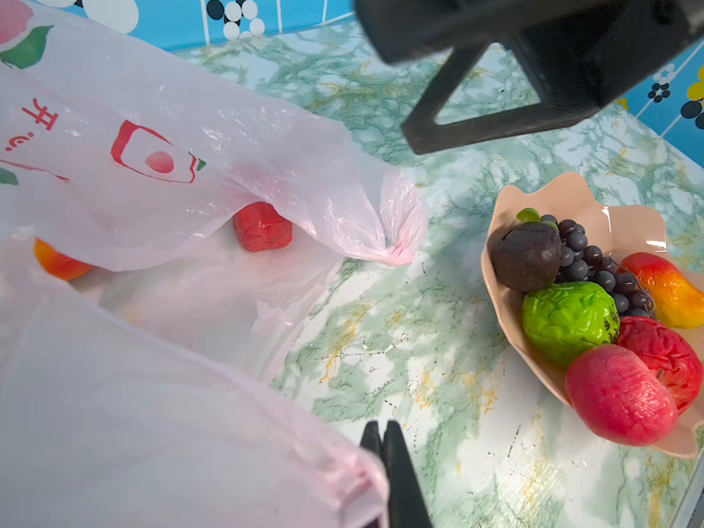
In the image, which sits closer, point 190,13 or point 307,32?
point 190,13

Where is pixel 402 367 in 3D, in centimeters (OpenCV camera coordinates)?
(4.7, 8.5, 28.6)

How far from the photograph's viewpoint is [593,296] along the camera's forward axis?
0.812 feet

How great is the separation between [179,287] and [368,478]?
27.3cm

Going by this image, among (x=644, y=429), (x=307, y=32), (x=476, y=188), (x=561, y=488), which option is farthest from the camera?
(x=307, y=32)

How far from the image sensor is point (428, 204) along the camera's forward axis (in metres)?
0.380

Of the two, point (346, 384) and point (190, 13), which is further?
point (190, 13)

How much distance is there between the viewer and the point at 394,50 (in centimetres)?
6.3

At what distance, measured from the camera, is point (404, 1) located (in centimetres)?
6.1

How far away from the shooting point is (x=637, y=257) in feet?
1.004

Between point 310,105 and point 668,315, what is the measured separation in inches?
18.14

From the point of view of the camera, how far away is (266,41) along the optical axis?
1.629ft

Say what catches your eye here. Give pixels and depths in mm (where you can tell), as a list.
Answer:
- mango [59, 261]
- strawberry [262, 227]: 294 mm

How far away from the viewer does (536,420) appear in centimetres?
27.7

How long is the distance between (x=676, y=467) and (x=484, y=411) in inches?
7.07

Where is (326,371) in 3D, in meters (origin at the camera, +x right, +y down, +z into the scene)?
(-0.019, 0.084, 0.279)

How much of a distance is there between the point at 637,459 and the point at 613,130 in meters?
0.486

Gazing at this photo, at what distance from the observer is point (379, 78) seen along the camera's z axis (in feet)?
1.602
